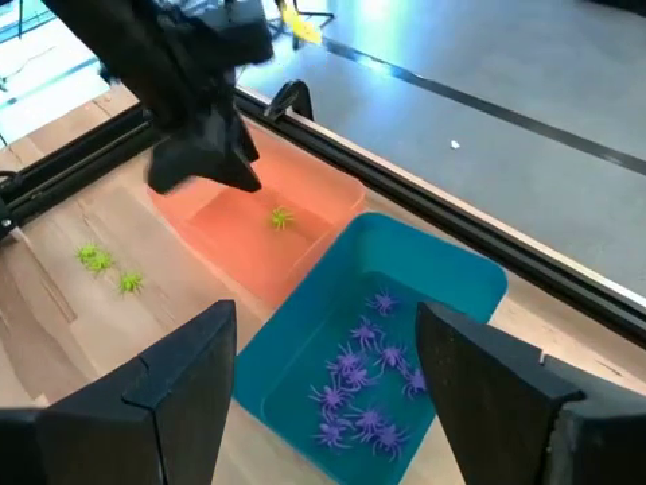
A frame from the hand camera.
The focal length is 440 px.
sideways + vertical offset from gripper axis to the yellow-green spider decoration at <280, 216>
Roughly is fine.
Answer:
0.02 meters left and 0.08 meters down
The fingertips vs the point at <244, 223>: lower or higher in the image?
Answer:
Lower
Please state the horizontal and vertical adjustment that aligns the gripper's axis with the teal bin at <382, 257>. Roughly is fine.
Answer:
0.07 meters right and 0.09 meters down
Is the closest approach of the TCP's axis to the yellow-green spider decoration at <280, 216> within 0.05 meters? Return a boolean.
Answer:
False
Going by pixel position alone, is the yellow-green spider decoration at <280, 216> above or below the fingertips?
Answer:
Above
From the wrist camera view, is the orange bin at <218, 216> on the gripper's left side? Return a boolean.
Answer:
True
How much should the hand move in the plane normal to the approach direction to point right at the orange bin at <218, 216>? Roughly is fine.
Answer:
0.09 meters left and 0.08 meters down
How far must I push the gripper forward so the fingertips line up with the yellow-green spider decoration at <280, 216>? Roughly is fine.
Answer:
0.34 meters
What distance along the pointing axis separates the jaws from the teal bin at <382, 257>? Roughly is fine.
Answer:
0.26 meters
